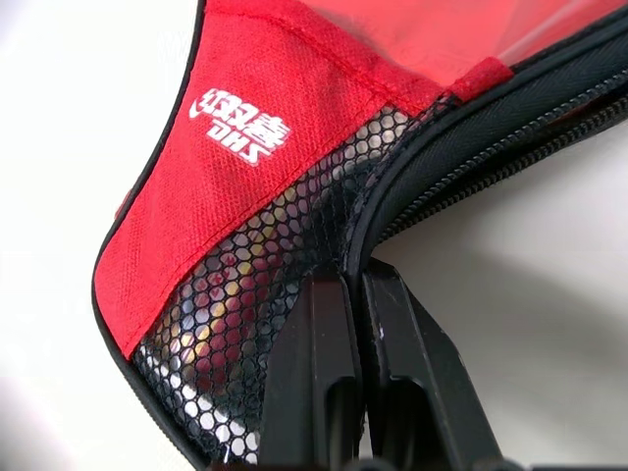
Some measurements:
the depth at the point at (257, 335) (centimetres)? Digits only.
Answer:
10
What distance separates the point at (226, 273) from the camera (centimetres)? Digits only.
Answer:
11
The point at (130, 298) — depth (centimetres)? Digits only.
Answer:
12
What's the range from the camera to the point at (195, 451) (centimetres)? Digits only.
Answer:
10
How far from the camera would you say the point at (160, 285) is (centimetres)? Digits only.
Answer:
11
